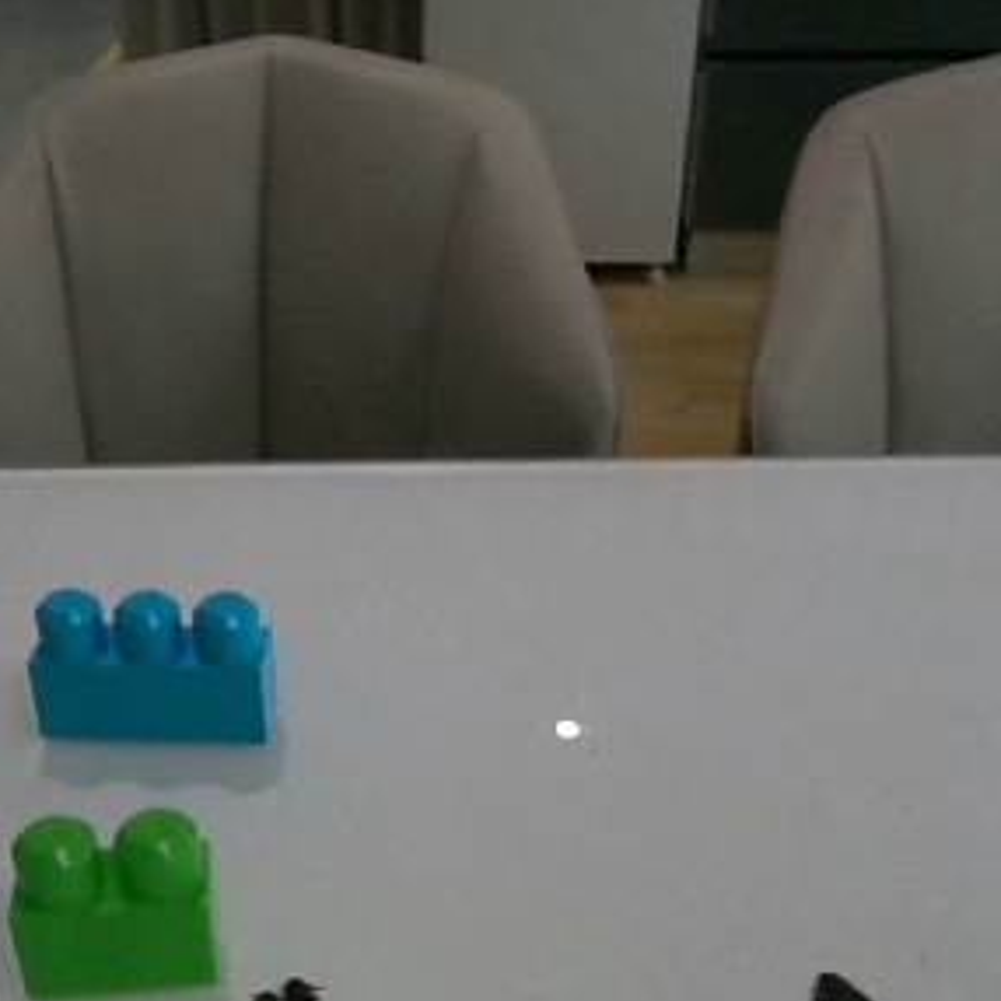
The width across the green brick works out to 0.062 meters.
